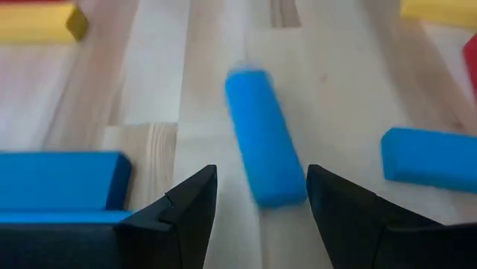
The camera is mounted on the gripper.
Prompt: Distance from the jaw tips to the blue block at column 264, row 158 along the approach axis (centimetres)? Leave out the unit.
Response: 0.9

